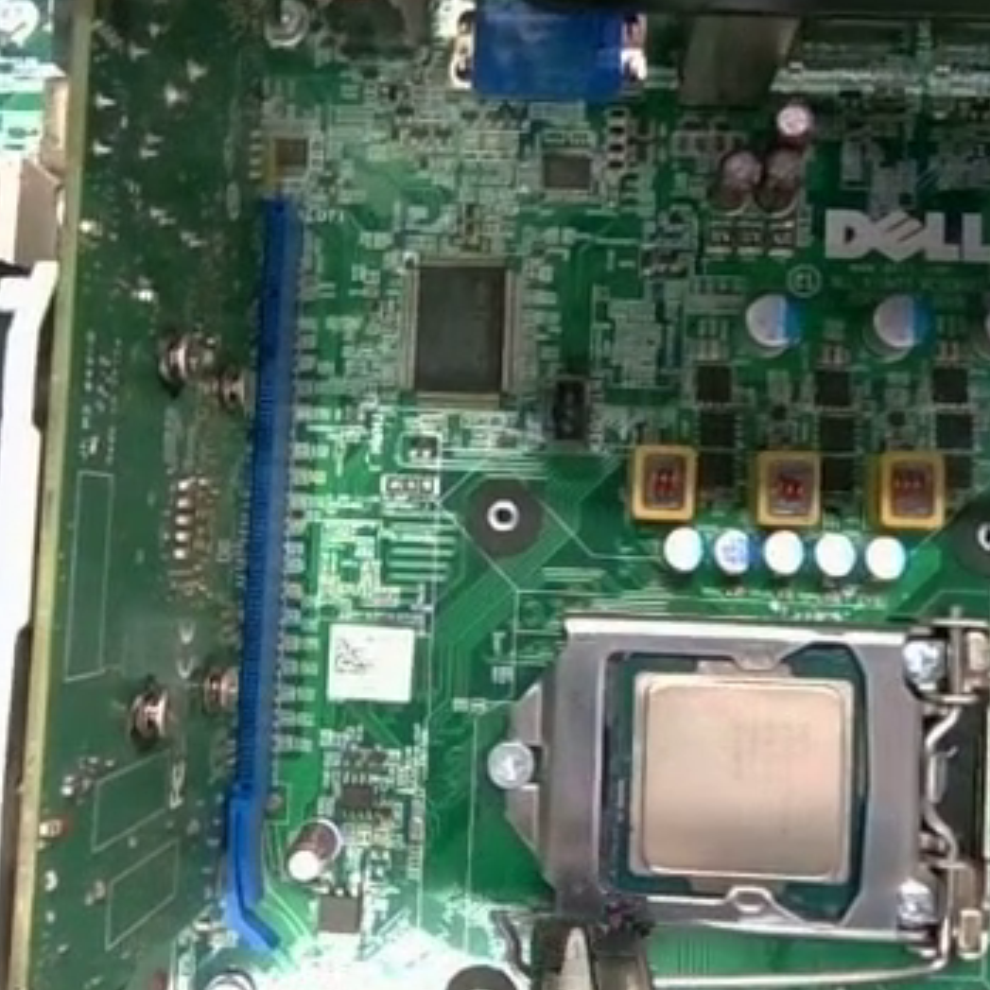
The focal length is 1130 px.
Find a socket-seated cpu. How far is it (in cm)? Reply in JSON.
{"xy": [741, 770], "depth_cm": 16.7}
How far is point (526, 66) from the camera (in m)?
0.173
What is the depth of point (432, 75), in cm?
18.0
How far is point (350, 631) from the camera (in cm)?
17.6
